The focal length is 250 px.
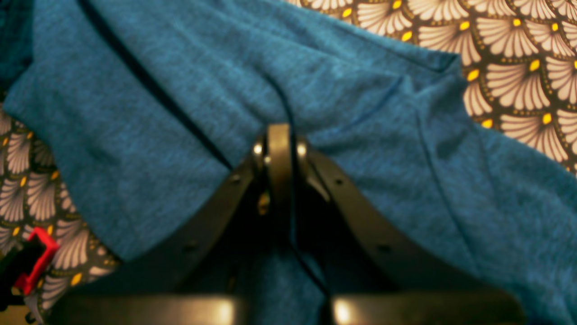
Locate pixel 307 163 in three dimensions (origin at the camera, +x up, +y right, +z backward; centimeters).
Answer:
(0.0, 0.8, -9.7)

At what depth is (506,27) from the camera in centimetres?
13.0

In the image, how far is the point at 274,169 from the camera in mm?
96

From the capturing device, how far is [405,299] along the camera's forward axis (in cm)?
4.0

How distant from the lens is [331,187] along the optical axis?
8.4cm

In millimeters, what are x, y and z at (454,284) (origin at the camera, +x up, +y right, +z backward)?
(-24, 33, -48)

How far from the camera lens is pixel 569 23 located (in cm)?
12.8

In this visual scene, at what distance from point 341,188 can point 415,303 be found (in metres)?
0.046

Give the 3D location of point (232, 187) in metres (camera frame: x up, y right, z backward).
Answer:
(-0.008, -0.019, -0.084)

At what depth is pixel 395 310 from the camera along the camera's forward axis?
0.129ft

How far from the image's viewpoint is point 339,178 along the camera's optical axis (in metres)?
0.088

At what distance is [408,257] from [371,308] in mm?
22

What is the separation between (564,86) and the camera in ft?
0.399

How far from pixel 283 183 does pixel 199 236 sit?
0.041m

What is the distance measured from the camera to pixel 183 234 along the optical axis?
6.4 cm

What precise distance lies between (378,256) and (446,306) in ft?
0.059

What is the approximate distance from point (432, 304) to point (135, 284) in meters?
0.054
